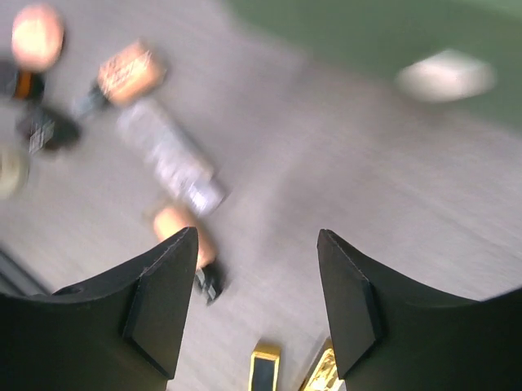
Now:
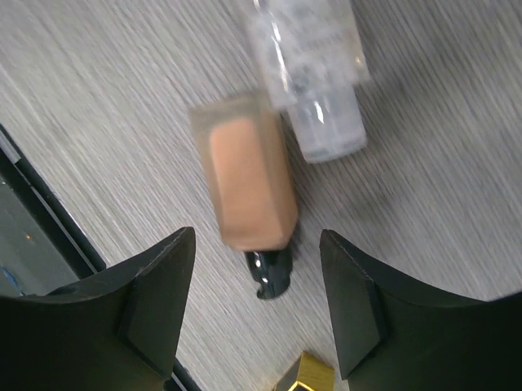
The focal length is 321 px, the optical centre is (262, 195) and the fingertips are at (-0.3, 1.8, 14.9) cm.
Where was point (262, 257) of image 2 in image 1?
[202, 271]
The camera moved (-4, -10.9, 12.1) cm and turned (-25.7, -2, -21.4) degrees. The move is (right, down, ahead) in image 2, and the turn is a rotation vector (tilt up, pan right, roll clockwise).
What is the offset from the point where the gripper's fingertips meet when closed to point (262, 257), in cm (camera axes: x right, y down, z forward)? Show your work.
Same point in image 1: (202, 271)
Lens distortion: small
With the camera's turn undone = (202, 271) rotated by (25.7, 2, 21.4) degrees = (216, 102)
Shift in y = 102 - 257 = -155 px
Pixels from centre = 102 - 195 = -93 px
Depth = (focal length * move down - pixels from centre * move ahead) / shift = (321 * (-10.9) - (-93) * 12.1) / (-155) = (-3498.9 - (-1125.3)) / (-155) = -2373.6 / (-155) = 15.3 cm
Right of the camera = (x - centre x) * depth / focal length = (262 - 262) * 15.3 / 321 = 0.0 cm
Down from the camera = (y - centre y) * depth / focal length = (257 - 195) * 15.3 / 321 = 3.0 cm
Offset = (right, down, depth) - fingertips = (0.0, 3.0, 15.3) - (-0.3, 1.8, 14.9) = (0.3, 1.2, 0.4) cm
Would closing now pinch that exact spot? maybe
